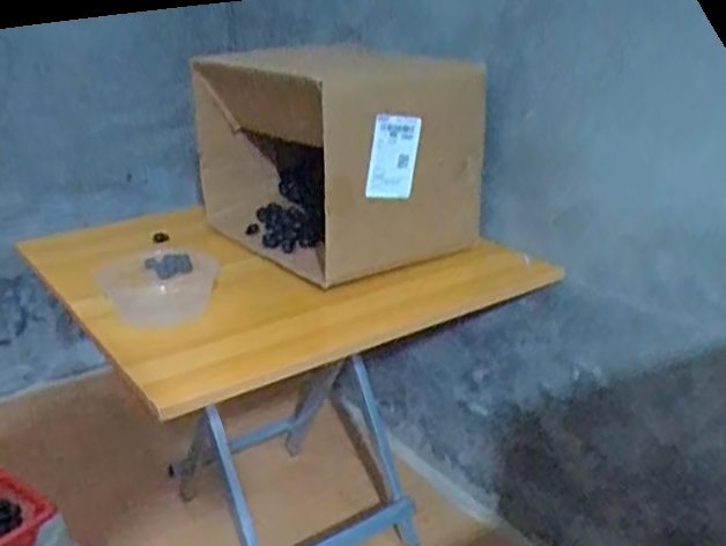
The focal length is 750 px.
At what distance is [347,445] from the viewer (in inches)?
59.95

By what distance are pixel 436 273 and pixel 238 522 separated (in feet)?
1.581

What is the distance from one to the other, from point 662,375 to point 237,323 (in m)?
0.549

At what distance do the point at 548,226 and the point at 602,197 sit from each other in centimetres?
11.2

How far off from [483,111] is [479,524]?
69.3 centimetres

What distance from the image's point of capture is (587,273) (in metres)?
1.069

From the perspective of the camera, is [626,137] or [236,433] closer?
[626,137]

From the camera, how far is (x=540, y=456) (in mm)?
1213

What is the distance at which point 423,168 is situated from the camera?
1052 mm

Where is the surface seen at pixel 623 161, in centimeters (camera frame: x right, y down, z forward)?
(33.6, -14.4, 97.0)

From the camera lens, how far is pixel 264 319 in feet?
3.165

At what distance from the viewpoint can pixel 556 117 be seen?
1026 mm

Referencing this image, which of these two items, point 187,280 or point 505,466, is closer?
point 187,280

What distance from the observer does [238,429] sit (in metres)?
1.484

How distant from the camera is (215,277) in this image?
3.315ft

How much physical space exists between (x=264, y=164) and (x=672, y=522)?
83.4 cm

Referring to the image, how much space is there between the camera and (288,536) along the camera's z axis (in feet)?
4.584

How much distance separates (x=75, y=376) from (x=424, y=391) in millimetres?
831

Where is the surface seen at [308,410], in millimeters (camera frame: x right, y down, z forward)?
(-111, 277, 1520)

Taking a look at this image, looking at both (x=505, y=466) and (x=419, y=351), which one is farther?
(x=419, y=351)

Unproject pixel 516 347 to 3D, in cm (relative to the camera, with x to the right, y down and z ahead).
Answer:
(24.7, 12.0, 121.4)

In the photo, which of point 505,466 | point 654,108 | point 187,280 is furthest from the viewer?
point 505,466

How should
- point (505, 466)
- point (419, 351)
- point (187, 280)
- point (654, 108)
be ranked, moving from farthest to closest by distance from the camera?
point (419, 351), point (505, 466), point (187, 280), point (654, 108)
